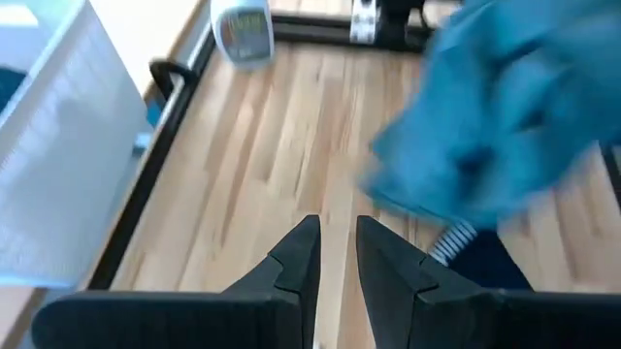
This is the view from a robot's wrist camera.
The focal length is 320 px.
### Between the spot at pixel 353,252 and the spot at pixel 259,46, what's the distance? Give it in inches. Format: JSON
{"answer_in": 16.7}

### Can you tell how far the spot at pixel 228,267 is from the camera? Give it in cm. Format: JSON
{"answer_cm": 45.0}

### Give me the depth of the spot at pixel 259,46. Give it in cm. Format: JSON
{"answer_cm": 60.4}

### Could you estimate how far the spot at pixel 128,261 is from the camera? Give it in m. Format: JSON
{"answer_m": 0.456}

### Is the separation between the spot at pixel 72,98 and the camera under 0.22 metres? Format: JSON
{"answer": false}

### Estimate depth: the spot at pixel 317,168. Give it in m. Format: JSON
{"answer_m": 0.526}

